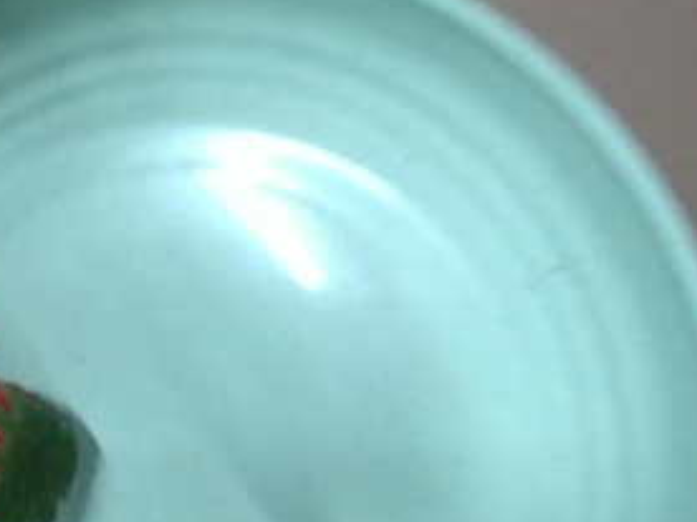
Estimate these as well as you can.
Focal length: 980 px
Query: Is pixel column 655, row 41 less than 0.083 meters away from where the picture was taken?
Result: no
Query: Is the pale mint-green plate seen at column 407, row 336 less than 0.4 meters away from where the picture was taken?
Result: yes
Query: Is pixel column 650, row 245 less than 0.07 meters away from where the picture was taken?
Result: no
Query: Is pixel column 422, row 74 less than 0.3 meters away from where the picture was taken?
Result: yes
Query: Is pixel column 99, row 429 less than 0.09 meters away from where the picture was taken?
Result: no
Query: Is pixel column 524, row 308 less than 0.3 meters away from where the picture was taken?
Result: yes
